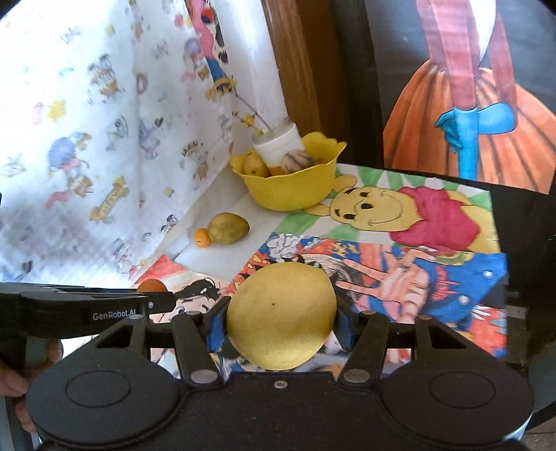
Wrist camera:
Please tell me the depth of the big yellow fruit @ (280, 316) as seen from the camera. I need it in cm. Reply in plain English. Roughly 10.5 cm.
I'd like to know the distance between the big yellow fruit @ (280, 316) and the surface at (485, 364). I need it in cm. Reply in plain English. 8.0 cm or so.
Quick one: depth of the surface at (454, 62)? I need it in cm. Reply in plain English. It's 43.4 cm away.
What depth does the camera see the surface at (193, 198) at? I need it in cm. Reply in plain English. Roughly 42.9 cm.
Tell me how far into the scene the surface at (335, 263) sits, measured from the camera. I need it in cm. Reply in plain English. The surface at (335, 263) sits about 35.9 cm away.
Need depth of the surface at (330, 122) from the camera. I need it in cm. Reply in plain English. About 57.8 cm.
